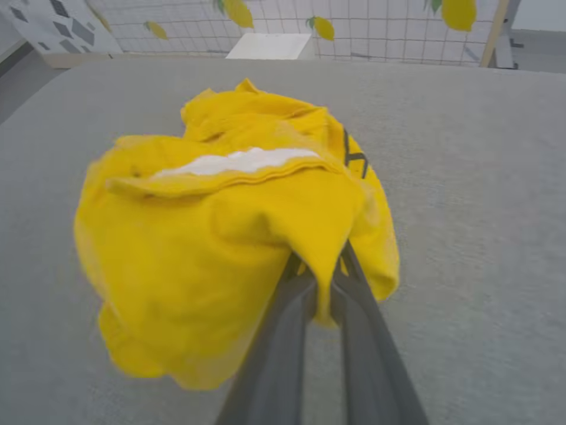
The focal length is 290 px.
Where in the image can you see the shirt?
[201, 236]

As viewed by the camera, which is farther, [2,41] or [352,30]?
[2,41]

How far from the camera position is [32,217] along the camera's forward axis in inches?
12.19

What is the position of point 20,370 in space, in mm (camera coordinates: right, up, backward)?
(-201, -121, -236)

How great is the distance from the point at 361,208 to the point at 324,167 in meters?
0.024

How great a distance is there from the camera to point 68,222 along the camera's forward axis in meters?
0.290

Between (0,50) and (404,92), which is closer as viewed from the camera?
(404,92)

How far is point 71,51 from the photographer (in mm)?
1248

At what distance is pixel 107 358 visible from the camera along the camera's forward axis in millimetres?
216

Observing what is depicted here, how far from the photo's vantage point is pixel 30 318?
25.3 cm

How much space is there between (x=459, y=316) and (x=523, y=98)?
0.710ft

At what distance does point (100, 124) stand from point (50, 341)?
0.245 m

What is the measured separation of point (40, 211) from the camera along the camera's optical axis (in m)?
0.311

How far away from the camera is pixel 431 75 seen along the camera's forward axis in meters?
0.286

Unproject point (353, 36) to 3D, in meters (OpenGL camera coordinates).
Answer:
(0.188, 0.465, -0.749)

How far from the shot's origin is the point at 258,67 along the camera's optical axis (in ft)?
1.199

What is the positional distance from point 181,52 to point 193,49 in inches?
2.14

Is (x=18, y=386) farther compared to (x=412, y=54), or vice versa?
(x=412, y=54)
